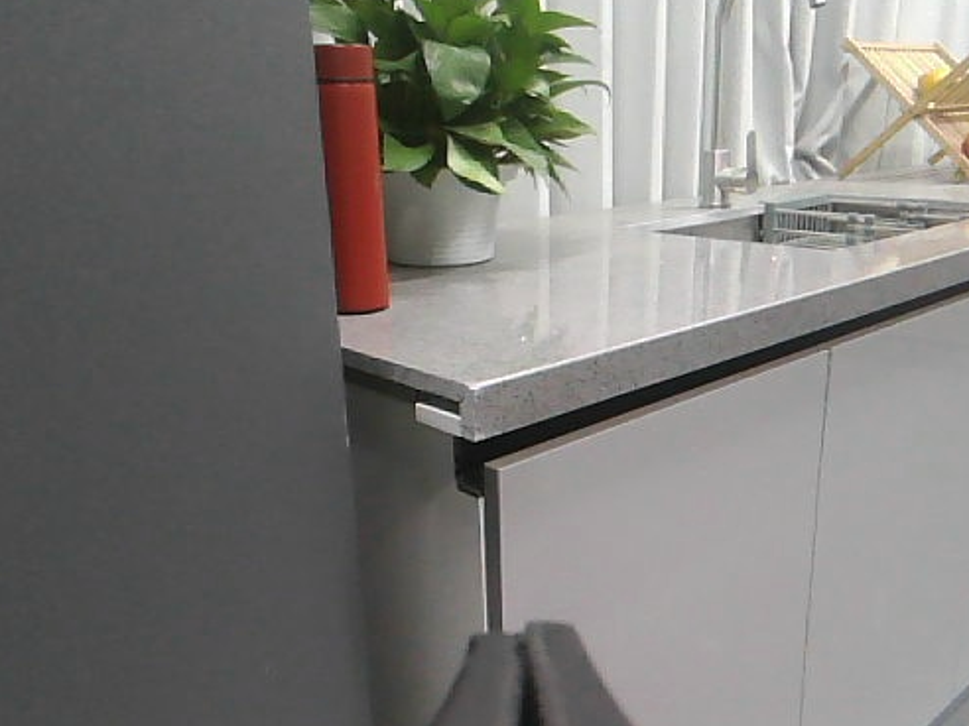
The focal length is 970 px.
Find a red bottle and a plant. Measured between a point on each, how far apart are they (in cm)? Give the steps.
Red bottle: at (353, 172), depth ≈ 90.1 cm
Plant: at (450, 83), depth ≈ 101.9 cm
Offset in the image plane ≈ 14.8 cm
Depth offset = 101.9 - 90.1 = 11.8 cm
Distance = sqrt(offset in the image plane^2 + depth offset^2) = sqrt(14.8^2 + 11.8^2) = 18.9 cm
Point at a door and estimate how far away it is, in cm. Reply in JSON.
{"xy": [105, 427], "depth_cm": 55.7}
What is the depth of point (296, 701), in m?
0.709
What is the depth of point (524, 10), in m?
1.112
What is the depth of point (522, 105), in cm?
113.6
